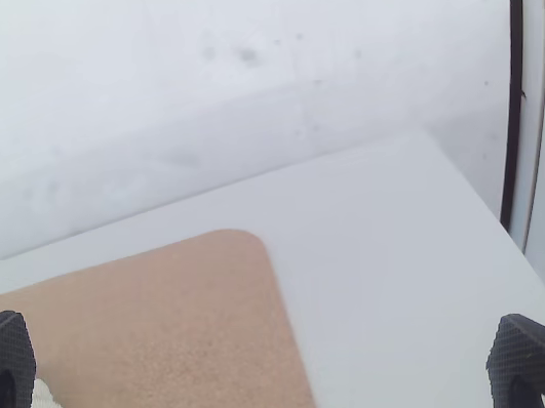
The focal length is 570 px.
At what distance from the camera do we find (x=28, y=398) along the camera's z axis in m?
0.095

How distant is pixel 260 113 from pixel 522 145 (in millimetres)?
501

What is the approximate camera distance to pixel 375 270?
0.416 metres

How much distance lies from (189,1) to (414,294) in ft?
1.496

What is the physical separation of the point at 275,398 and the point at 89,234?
26.0 cm

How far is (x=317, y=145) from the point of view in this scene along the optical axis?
0.841 m

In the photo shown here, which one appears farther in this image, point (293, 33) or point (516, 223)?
point (516, 223)

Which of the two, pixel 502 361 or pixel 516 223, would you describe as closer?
pixel 502 361

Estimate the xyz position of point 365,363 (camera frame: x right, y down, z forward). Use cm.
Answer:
(6.2, 10.5, 35.7)

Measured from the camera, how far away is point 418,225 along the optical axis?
441mm

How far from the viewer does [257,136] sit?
808mm

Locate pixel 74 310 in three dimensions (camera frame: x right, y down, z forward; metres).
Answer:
(-0.164, 0.088, 0.438)

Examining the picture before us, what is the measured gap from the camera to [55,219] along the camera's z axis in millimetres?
825

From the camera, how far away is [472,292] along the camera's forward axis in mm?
379

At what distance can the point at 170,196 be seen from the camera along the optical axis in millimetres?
846

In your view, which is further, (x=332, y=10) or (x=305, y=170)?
(x=332, y=10)

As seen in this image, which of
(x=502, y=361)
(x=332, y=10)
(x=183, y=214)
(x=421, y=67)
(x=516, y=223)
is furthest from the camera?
(x=516, y=223)

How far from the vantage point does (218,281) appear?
434mm

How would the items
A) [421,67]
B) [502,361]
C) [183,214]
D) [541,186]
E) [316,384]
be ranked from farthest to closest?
1. [541,186]
2. [421,67]
3. [183,214]
4. [316,384]
5. [502,361]

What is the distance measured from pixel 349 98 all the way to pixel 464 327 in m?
0.497

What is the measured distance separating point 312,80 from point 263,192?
0.308 m

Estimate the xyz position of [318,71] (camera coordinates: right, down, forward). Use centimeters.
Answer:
(6.3, -18.2, 75.6)

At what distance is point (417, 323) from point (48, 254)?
341 millimetres
